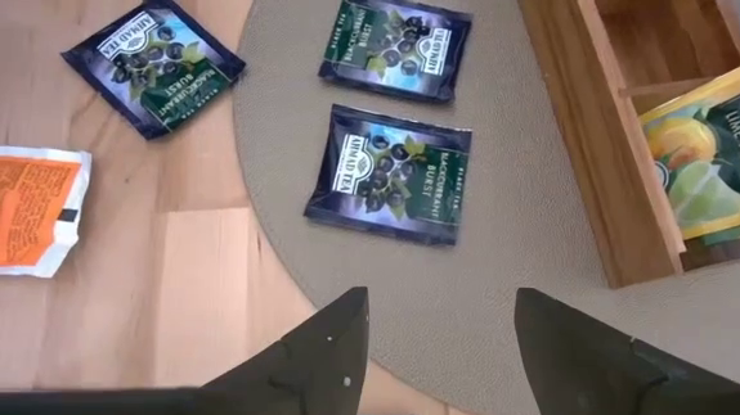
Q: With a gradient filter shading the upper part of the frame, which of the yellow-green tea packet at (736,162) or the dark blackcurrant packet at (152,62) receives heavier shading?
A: the dark blackcurrant packet
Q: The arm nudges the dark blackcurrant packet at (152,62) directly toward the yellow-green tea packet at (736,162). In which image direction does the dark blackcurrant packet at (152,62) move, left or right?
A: right
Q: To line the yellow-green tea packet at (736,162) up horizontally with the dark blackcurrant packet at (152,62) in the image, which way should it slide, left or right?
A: left
